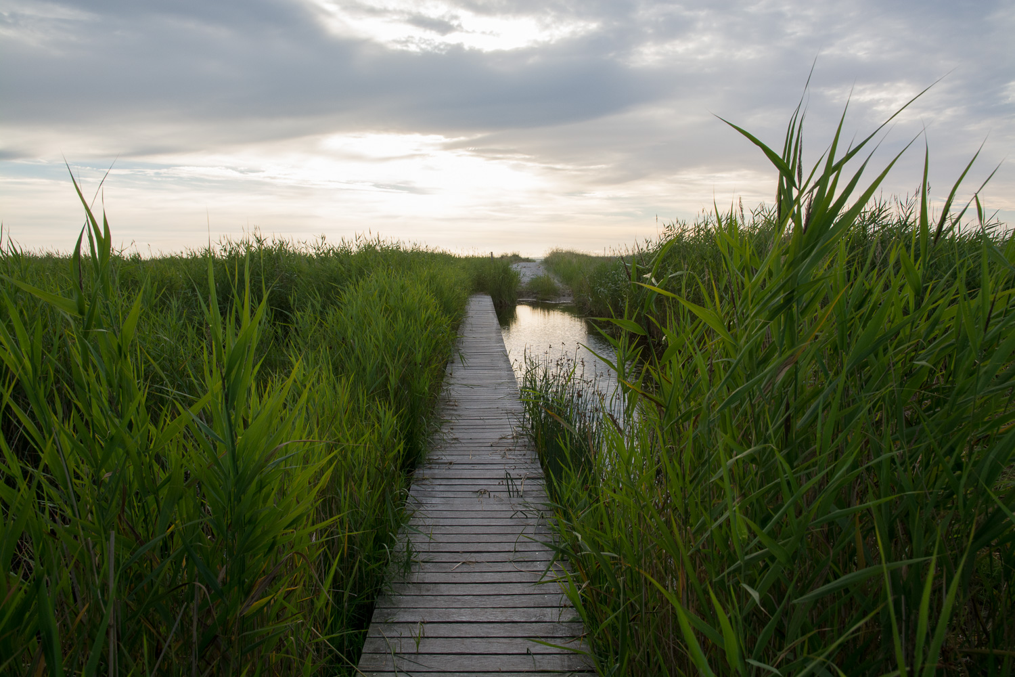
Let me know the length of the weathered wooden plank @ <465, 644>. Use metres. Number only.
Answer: 0.98
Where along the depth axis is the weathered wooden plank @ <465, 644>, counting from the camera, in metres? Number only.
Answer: 2.84
